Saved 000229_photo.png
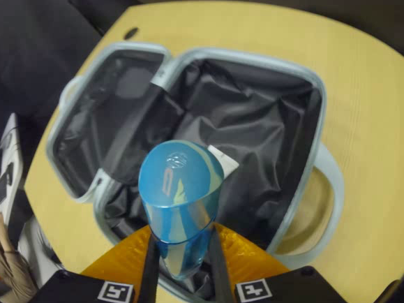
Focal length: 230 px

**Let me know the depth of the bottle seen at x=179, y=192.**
Maybe 8.6cm.

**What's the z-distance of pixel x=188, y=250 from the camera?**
Close to 11.7cm.

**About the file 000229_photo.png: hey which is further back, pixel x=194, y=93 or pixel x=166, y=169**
Pixel x=194, y=93 lies farther out.

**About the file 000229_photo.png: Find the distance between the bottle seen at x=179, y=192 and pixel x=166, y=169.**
~1.1cm

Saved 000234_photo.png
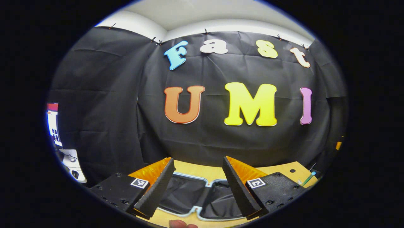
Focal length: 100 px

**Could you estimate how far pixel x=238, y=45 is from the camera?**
57.0cm or so.

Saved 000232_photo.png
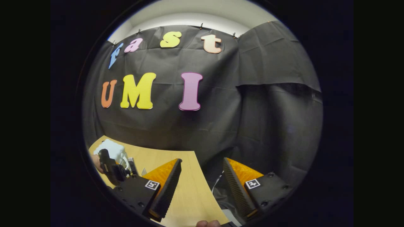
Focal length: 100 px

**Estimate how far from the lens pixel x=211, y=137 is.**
That's 87.3cm.

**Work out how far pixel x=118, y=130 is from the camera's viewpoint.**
Pixel x=118, y=130 sits about 67.0cm away.

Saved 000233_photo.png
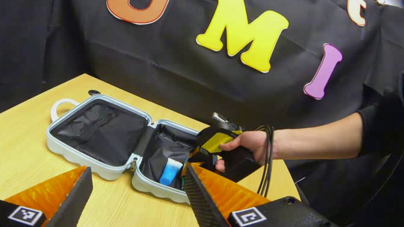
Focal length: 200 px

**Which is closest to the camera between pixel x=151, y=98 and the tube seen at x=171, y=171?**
Pretty sure it's the tube seen at x=171, y=171.

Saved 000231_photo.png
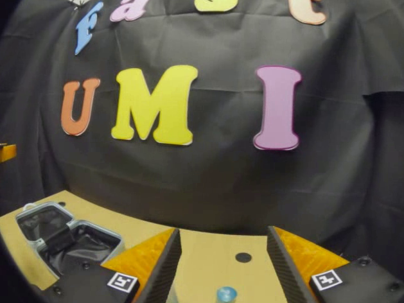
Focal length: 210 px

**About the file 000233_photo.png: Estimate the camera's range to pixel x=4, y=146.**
Somewhere near 24.8cm.

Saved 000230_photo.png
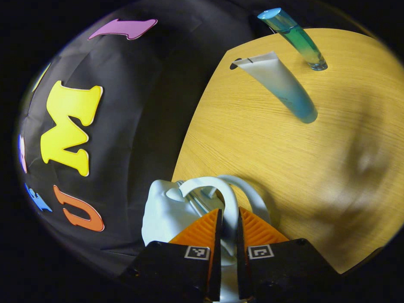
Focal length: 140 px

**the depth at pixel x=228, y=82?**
It's 34.5cm away.

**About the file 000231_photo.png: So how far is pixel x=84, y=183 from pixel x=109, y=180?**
I get 12.1cm.

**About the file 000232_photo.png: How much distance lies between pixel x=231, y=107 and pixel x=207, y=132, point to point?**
The distance is about 31.5cm.

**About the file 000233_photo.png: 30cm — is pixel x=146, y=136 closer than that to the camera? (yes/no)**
No.

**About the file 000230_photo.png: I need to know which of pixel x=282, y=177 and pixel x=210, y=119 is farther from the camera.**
I'd go with pixel x=210, y=119.

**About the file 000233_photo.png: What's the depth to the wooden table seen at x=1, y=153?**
Its depth is about 22.8cm.

